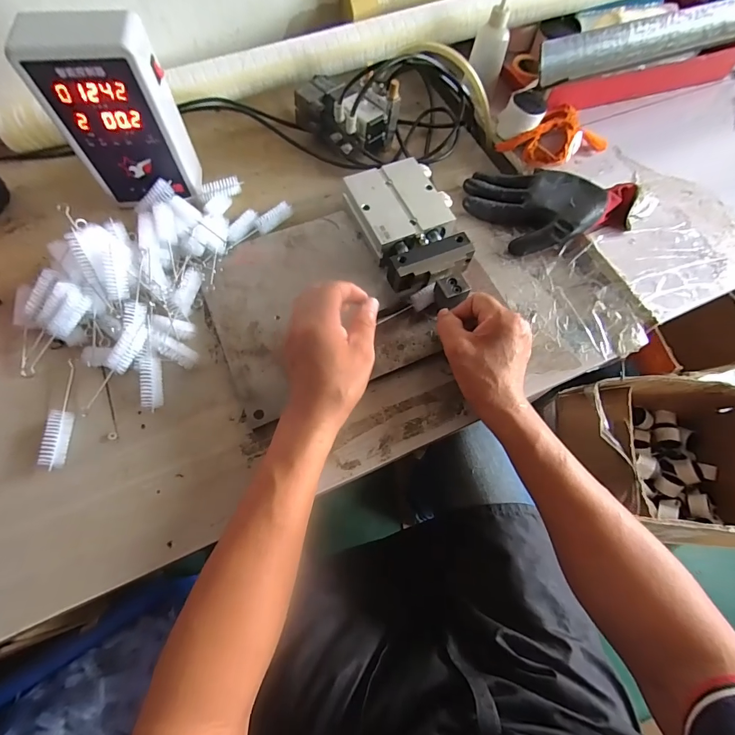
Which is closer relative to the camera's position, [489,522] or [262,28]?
[489,522]

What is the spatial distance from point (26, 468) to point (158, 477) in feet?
0.41

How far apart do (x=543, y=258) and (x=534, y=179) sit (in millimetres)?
109

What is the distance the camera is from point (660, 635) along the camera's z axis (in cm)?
27.5

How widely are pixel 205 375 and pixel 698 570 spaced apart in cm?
153.2

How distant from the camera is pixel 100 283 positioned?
394mm

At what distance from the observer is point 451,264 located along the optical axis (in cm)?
41.7

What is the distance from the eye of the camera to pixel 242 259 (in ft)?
1.51

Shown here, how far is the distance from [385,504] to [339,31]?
975 mm

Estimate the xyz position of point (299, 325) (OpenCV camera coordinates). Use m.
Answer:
(-0.060, -0.037, 0.341)

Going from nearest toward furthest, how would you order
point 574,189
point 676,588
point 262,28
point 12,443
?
point 676,588, point 12,443, point 574,189, point 262,28

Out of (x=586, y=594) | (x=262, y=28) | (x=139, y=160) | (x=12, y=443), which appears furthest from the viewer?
(x=262, y=28)

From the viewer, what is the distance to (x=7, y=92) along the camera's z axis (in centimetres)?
48.1

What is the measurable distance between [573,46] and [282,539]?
0.68 meters

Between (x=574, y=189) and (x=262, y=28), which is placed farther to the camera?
(x=262, y=28)

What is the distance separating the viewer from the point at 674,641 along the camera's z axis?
27.0cm

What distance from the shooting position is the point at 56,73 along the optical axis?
0.35 metres

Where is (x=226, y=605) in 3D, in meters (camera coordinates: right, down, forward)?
(-0.105, 0.177, 0.285)

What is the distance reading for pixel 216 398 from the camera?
40.1 centimetres

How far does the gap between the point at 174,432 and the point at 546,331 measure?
0.42 meters

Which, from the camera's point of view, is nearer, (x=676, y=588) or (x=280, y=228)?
(x=676, y=588)

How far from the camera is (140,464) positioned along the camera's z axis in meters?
0.37

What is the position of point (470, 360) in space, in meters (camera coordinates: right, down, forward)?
(0.095, -0.006, 0.351)
